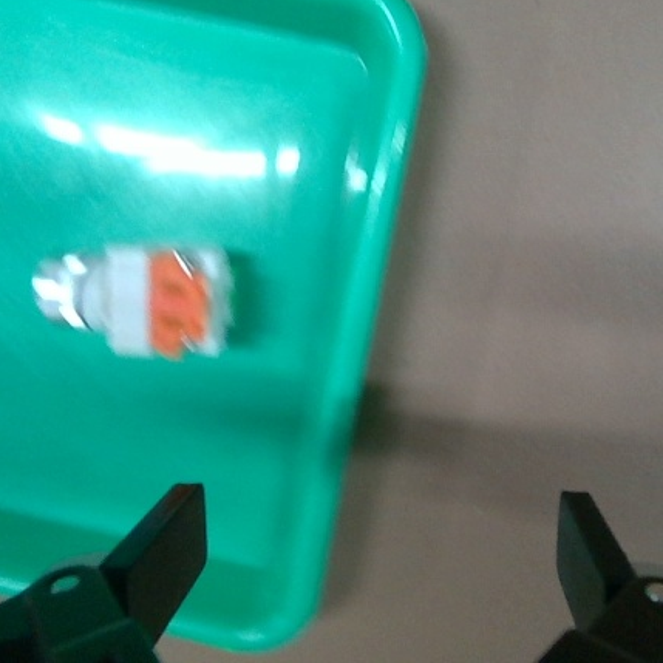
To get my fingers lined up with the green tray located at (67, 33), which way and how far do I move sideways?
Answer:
Left by 4.8 inches.
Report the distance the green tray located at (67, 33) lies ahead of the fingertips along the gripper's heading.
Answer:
2.8 inches.
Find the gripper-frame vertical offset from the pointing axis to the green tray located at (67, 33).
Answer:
Up by 6.1 inches.
